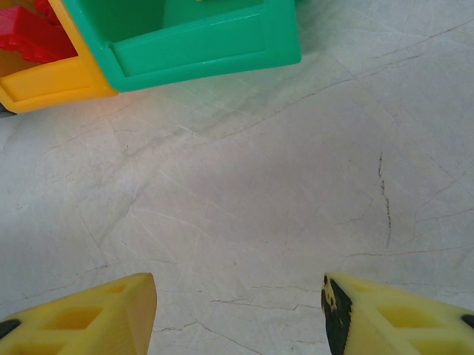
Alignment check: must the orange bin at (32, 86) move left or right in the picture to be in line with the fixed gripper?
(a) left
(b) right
(b) right
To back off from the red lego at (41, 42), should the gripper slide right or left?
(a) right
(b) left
(a) right
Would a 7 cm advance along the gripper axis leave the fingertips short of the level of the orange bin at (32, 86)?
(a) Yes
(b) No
(a) Yes
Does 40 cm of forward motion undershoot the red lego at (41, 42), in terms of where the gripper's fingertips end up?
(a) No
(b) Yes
(a) No
